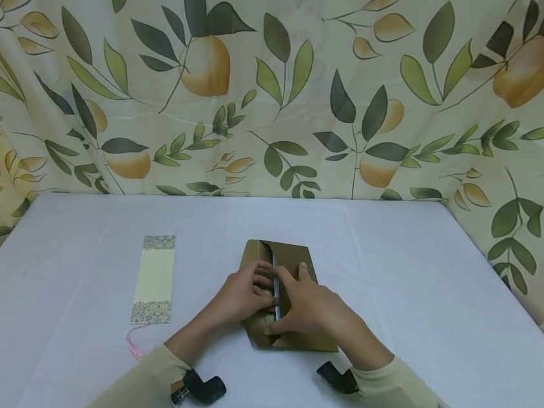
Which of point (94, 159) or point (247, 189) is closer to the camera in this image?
point (94, 159)

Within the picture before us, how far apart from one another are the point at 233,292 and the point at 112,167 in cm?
42.7

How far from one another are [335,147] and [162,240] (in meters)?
0.423

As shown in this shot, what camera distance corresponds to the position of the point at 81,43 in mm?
445

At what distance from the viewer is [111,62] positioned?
0.477 metres

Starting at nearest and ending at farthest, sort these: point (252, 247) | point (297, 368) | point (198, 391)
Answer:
point (198, 391) < point (297, 368) < point (252, 247)

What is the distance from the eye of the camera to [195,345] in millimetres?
425

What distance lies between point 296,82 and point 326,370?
506 millimetres

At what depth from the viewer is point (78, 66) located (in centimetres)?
47.5

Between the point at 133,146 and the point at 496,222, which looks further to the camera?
the point at 496,222

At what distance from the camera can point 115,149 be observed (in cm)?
61.6

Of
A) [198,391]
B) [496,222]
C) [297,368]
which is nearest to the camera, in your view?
[198,391]

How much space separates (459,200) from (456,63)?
0.344m

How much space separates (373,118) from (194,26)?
0.385m

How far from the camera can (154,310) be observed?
0.514 m

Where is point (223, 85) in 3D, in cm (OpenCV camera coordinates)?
(-8.9, -23.9, 55.0)

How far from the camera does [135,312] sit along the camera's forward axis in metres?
0.506

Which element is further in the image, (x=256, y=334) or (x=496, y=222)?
(x=496, y=222)

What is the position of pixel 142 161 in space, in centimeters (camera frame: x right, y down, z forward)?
(-29.1, -10.6, 65.3)

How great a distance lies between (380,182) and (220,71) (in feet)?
1.491

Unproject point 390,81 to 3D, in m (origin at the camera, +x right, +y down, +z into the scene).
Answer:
(0.202, -0.239, 0.591)

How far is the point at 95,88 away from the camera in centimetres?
50.9

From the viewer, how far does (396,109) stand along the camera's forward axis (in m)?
0.635
